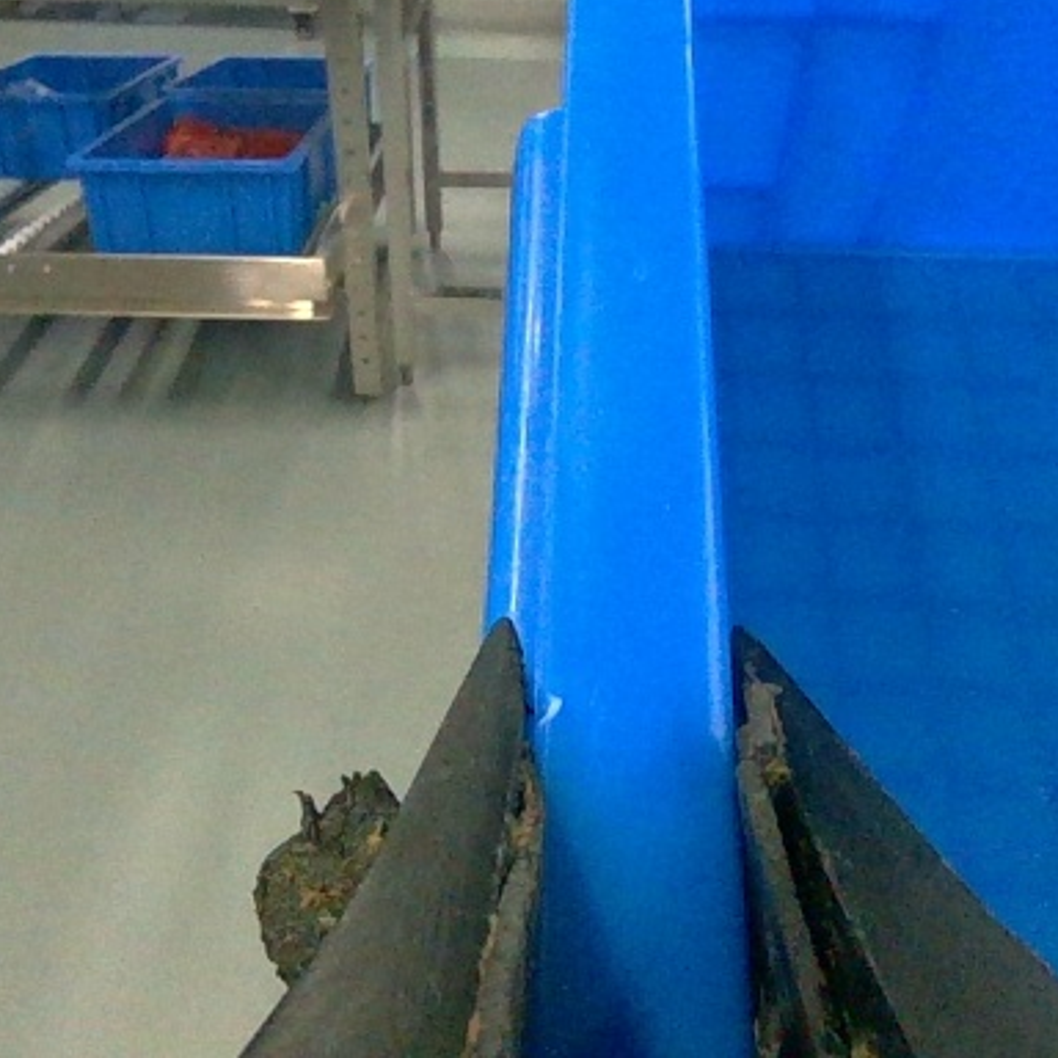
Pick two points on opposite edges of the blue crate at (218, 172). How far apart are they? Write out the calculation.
Actual span ≈ 39.2 cm
Endpoints: (70, 170), (331, 175)
Span in pixels = √((331 - 70)² + (175 - 170)²) = 261 px
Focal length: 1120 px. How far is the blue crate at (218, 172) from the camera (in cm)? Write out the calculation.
Depth = focal length × actual span / span in pixels = 1120 × 39.2 / 261 = 168.2 cm
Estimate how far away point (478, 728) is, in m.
0.081
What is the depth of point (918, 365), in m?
0.301
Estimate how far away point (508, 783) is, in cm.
7.8
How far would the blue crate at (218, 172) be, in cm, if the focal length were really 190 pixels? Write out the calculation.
Depth = focal length × actual span / span in pixels = 190 × 39.2 / 261 = 28.5 cm
